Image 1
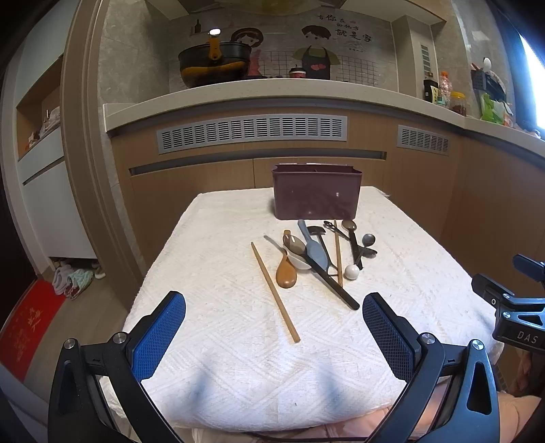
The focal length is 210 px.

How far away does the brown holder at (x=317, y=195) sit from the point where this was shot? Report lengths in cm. About 41.6 cm
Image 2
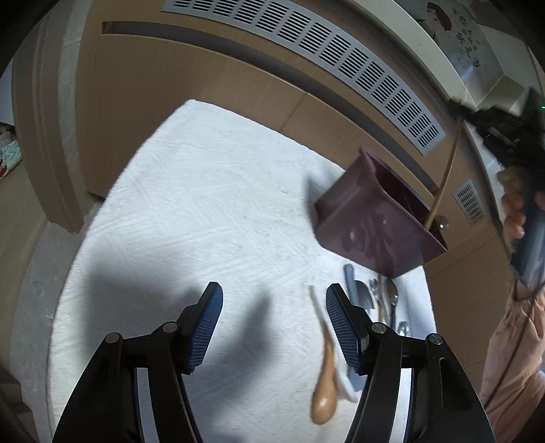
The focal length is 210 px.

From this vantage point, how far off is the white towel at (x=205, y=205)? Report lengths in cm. About 19.6 cm
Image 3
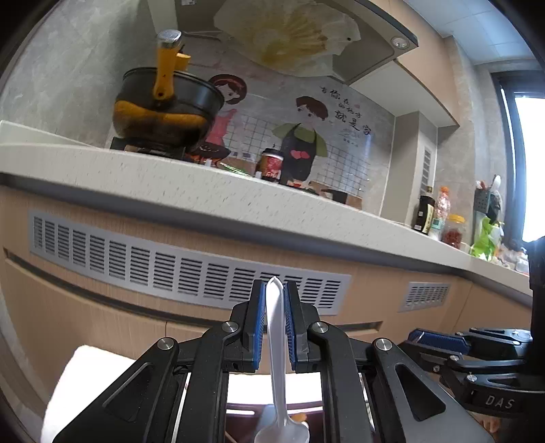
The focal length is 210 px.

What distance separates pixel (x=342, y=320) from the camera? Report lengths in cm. About 35.6 cm
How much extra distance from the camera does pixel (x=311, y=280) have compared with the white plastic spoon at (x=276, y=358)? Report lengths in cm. About 21.5 cm
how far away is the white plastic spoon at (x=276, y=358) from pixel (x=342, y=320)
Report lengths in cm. About 29.9 cm
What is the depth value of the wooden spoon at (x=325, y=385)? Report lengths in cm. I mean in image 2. About 14.8 cm
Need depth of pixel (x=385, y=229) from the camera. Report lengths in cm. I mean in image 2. About 20.8 cm
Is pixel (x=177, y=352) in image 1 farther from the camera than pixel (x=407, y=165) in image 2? No
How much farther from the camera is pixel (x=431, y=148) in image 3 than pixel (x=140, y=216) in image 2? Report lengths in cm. 67.7 cm
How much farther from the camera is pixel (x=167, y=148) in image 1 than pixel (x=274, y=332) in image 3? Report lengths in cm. 45.5 cm
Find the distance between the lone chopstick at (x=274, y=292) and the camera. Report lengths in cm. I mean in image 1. About 26.9 cm
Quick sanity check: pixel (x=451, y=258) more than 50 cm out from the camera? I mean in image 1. No
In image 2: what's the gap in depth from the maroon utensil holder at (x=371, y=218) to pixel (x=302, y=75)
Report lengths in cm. About 7.4 cm
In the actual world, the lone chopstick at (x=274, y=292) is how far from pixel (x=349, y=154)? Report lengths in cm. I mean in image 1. About 52.0 cm
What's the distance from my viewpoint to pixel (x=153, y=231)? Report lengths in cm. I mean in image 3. About 24.2 cm
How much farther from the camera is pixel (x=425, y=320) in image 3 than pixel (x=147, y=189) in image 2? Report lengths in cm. 30.1 cm
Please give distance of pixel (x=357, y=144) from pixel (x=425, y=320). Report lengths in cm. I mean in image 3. About 83.3 cm
